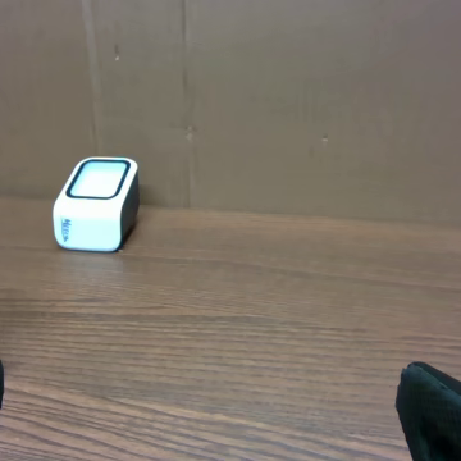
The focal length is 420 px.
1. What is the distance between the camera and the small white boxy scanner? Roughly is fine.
52 cm
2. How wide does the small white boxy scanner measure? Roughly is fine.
11 cm
